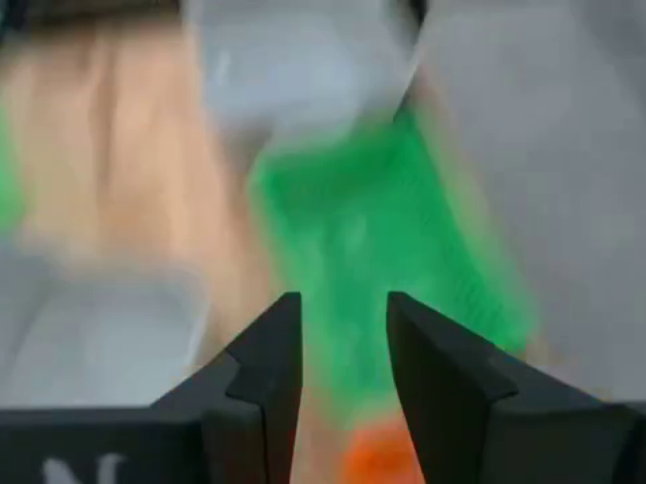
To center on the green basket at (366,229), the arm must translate right.
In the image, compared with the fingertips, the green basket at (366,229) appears higher.
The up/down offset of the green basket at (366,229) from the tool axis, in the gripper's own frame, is 0.04 meters down.
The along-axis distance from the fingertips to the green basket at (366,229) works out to 0.19 meters.
